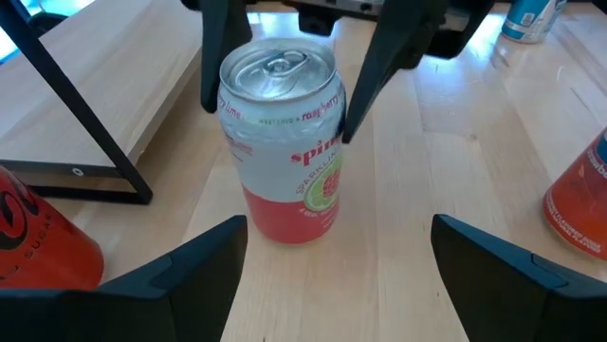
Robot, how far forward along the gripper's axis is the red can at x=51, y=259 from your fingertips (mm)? 39
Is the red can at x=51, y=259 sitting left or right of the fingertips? left
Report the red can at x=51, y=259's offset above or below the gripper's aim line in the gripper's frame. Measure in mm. 43 down
